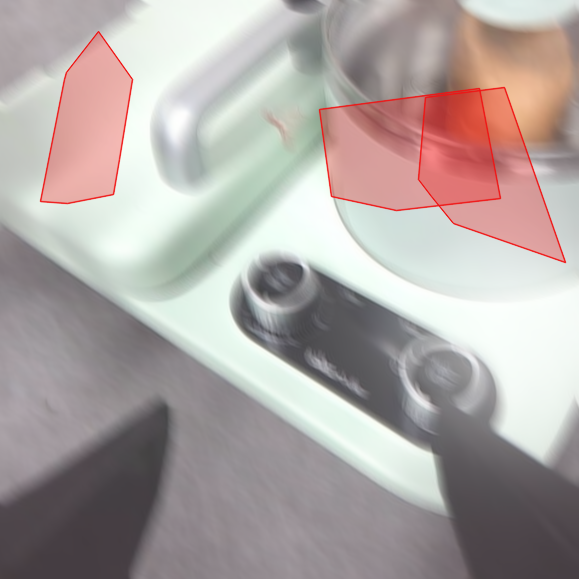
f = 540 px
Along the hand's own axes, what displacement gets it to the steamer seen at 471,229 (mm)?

The steamer seen at 471,229 is 70 mm right, 12 mm up and 115 mm forward.

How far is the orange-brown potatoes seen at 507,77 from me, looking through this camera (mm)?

Roughly 234 mm.

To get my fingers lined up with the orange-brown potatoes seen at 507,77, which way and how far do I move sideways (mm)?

Estimate: 89 mm right.

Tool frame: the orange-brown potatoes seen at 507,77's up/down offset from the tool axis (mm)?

A correction of 71 mm up.

